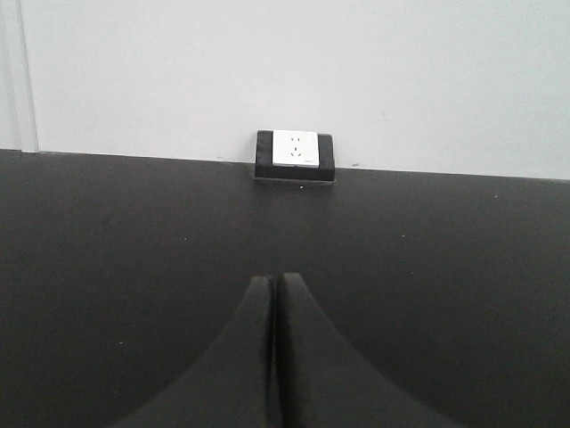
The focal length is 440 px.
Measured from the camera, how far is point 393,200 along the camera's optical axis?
0.739m

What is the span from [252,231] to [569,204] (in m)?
0.577

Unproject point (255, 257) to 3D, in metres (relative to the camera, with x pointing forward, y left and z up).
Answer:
(0.531, 0.024, -0.077)

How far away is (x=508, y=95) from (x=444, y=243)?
42.0 centimetres

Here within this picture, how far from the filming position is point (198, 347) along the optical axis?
0.378m

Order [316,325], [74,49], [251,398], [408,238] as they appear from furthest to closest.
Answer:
[74,49], [408,238], [316,325], [251,398]

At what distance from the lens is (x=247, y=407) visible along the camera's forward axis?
62 millimetres

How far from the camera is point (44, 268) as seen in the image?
1.559 ft

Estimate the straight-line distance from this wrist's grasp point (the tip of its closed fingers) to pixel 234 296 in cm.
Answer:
34.2

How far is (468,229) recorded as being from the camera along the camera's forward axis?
25.54 inches

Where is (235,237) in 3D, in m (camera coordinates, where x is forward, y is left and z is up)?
(0.574, 0.052, -0.058)

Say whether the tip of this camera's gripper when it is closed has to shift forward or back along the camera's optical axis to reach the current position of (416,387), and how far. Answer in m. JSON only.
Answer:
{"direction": "forward", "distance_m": 0.232}

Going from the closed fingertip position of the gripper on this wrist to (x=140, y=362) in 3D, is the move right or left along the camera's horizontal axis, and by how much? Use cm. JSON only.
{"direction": "left", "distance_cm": 10.9}

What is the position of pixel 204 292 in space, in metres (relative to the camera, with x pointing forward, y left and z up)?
(0.454, 0.073, -0.102)

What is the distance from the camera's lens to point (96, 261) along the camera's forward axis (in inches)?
19.56

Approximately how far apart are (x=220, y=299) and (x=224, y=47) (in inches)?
20.40

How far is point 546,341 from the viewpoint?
0.416 metres

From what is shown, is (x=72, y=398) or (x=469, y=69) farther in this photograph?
(x=469, y=69)

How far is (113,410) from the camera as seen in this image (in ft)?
1.022

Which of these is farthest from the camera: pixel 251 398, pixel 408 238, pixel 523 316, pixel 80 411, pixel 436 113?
pixel 436 113

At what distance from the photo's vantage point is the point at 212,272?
1.613 ft

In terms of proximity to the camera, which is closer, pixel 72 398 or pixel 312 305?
pixel 312 305

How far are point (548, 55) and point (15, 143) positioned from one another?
102.5cm

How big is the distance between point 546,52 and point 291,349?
36.91 inches

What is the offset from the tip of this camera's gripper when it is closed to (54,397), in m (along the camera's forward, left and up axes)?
(0.198, 0.159, -0.117)

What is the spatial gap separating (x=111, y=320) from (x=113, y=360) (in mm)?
53
